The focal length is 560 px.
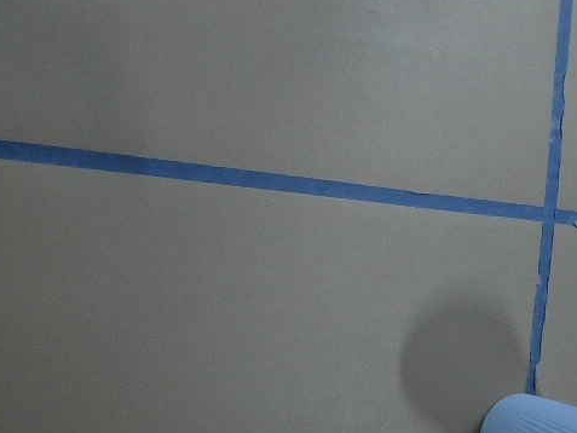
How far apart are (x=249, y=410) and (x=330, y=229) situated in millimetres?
117

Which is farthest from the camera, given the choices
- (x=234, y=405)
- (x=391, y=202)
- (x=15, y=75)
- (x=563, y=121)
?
(x=563, y=121)

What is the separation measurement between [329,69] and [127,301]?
0.178m

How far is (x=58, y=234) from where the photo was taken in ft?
1.004

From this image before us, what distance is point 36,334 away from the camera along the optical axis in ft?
0.995

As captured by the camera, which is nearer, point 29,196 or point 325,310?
point 29,196

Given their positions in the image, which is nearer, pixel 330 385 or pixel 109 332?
pixel 109 332

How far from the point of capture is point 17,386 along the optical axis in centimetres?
30.1

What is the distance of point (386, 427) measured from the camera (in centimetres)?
34.7

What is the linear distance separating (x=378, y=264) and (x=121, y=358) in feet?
0.521

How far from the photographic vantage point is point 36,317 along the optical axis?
0.303 m

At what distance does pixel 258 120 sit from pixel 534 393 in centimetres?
25.7

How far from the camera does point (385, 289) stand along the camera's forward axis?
347 millimetres

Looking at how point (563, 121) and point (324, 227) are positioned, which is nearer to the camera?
point (324, 227)

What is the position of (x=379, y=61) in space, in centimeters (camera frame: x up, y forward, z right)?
(9.6, 34.7, 5.6)

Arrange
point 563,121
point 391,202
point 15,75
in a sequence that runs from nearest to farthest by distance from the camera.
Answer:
point 15,75, point 391,202, point 563,121

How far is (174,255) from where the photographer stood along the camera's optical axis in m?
0.319

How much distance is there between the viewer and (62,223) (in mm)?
306

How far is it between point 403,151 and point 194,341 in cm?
17.0

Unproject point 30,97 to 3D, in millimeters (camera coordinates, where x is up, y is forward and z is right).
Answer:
(63, 304, -135)

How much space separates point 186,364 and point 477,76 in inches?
9.99

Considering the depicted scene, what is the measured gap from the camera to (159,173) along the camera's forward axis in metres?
0.317

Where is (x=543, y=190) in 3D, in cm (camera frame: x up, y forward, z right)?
(1.8, 37.2, 17.2)
